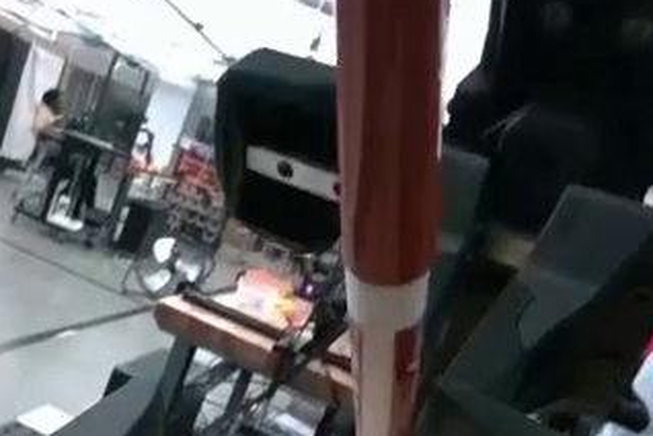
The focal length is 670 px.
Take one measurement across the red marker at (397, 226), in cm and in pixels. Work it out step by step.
True span ≈ 1.1 cm
Edge pixels: (341, 226), (436, 226)
Apparent span = 436 − 341 = 95 px
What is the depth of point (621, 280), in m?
0.143
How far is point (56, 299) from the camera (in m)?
4.300
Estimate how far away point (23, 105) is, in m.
5.400
